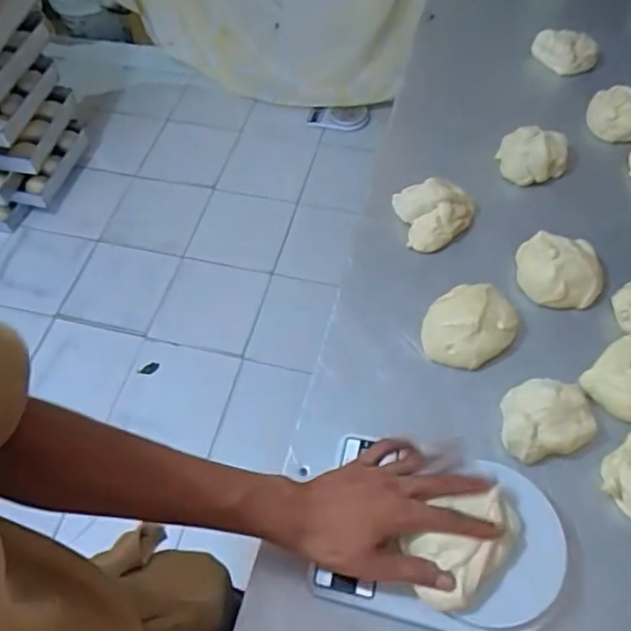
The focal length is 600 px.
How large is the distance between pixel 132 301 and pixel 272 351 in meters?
0.473

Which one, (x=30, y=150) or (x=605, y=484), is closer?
(x=605, y=484)

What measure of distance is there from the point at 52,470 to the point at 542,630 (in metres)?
0.418

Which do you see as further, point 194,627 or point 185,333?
point 185,333

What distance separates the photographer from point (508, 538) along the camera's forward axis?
1.759ft

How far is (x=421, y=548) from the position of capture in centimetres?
51.4

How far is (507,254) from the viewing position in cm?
73.7

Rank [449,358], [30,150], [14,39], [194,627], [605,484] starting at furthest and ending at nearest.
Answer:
[30,150] → [14,39] → [449,358] → [605,484] → [194,627]

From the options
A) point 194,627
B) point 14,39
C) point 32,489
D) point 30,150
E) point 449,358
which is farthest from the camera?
point 30,150

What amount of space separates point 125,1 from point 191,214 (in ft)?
3.106

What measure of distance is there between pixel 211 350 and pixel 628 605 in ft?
4.439

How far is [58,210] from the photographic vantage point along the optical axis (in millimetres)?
2027

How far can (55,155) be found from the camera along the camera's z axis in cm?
203.1

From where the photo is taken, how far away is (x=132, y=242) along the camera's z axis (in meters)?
1.968

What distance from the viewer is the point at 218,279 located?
75.88 inches

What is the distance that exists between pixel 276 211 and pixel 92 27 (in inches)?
50.74

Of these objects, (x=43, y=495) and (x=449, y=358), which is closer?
(x=43, y=495)

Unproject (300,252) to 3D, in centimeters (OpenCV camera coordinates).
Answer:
(-5.1, -21.5, 201.5)

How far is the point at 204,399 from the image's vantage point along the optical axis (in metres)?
1.653

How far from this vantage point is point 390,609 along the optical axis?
53.8 centimetres

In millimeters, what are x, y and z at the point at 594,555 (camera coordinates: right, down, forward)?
(262, 224, 581)

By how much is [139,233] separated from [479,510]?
67.29 inches

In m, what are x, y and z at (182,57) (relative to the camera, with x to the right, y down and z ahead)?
(-0.537, -1.039, 2.347)
